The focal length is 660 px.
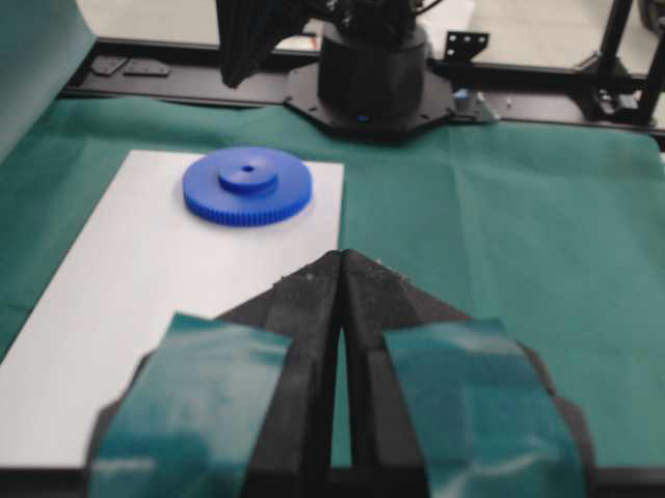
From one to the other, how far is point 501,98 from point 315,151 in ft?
1.034

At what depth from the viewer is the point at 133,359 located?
460 millimetres

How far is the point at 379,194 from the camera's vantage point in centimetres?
66.2

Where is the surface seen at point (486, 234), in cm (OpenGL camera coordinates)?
(15.4, 0.9, -61.6)

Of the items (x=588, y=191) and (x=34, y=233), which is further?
(x=588, y=191)

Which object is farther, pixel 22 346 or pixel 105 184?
pixel 105 184

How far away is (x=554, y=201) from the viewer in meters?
0.673

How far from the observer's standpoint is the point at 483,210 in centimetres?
65.1

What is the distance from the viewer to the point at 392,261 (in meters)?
0.572

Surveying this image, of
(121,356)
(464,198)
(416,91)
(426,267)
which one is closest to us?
(121,356)

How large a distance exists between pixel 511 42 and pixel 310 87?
3.007m

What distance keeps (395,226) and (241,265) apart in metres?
0.154

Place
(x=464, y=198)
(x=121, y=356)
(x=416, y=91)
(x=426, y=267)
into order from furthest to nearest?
(x=416, y=91), (x=464, y=198), (x=426, y=267), (x=121, y=356)

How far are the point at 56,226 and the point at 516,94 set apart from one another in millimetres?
623

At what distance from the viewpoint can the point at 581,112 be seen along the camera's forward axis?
86.9 cm

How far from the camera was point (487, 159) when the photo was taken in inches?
29.00

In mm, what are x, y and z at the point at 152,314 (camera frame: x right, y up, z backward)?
(-127, -53, -497)

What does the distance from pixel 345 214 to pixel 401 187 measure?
81mm

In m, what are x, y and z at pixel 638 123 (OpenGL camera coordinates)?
(0.409, 0.156, -0.849)

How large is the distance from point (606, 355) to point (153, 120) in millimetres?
530

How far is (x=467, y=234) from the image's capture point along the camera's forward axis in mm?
614

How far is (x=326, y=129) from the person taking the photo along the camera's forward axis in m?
0.756

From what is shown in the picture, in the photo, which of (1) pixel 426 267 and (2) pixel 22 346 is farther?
(1) pixel 426 267
